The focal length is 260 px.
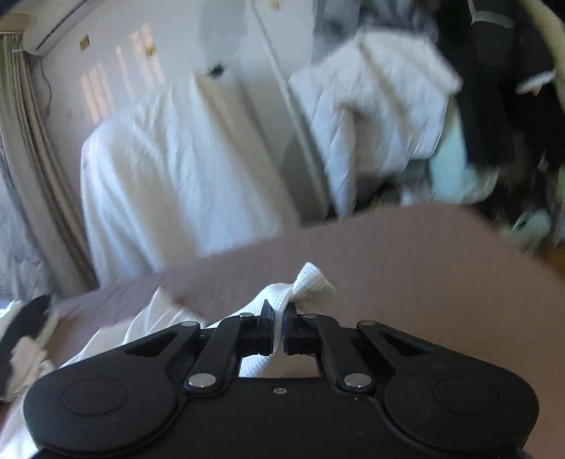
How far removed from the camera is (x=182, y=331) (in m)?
0.084

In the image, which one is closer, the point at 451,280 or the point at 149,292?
the point at 451,280

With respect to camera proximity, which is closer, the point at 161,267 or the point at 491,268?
the point at 491,268

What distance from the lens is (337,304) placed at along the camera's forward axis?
0.358 meters

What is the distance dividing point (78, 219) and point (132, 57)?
0.894 meters

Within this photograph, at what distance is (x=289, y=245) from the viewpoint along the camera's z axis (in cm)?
56.2

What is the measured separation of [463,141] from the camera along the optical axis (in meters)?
0.615

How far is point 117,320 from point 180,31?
120.0 centimetres

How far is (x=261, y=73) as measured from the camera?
899mm

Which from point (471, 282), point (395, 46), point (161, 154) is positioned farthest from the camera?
point (161, 154)

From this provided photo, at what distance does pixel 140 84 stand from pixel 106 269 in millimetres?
871

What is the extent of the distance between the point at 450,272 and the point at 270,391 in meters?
0.366

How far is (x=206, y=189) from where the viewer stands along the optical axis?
2.657 ft

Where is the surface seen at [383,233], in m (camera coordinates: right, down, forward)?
(0.199, -0.026, 0.476)

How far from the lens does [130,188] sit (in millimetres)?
790

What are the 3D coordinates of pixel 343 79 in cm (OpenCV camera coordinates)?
(19.5, -50.3, 66.4)

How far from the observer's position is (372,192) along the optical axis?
88.8 centimetres
